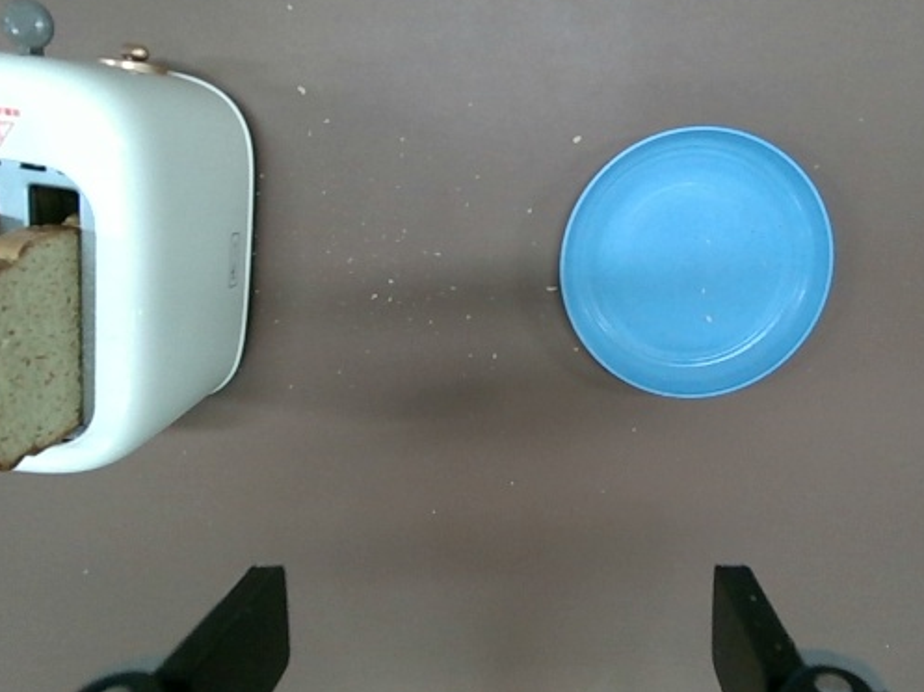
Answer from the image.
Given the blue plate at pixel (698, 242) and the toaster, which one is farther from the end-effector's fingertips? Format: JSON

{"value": "blue plate"}

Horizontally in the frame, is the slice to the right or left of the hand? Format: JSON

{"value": "left"}

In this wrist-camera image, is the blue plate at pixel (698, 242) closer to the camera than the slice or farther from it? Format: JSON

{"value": "farther"}

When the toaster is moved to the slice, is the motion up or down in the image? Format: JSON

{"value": "down"}

